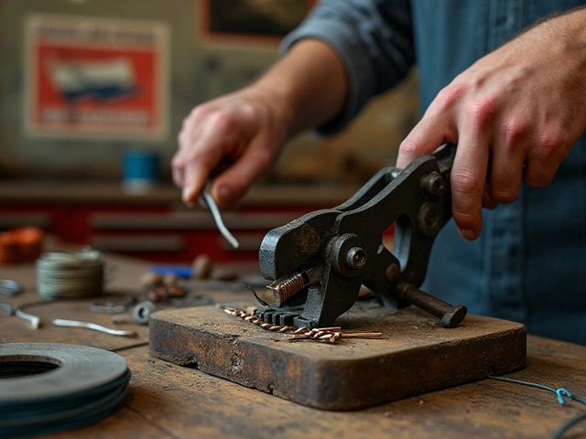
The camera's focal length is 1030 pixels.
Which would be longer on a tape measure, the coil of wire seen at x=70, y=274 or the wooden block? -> wooden block
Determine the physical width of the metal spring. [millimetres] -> 10
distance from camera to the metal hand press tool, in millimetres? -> 714
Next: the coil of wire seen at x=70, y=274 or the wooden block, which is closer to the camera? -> wooden block
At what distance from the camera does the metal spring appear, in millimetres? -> 710
